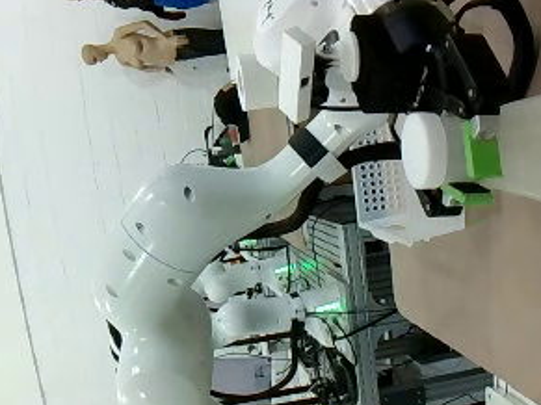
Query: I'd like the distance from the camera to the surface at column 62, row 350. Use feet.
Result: about 13.9 ft
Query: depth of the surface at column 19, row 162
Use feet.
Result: about 13.6 ft
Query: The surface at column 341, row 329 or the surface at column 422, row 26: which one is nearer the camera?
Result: the surface at column 422, row 26
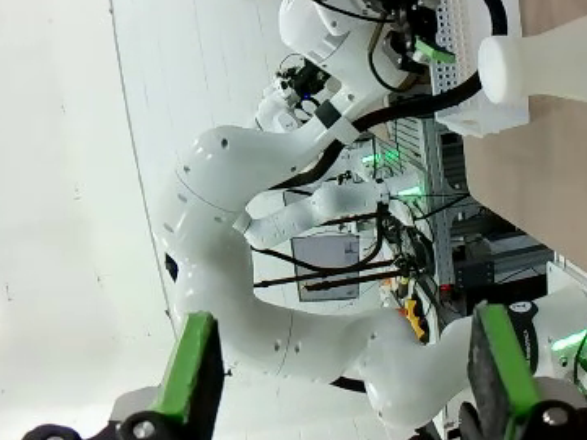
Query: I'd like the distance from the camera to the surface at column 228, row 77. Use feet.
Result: about 13.9 ft
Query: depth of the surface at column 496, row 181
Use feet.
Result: about 3.0 ft
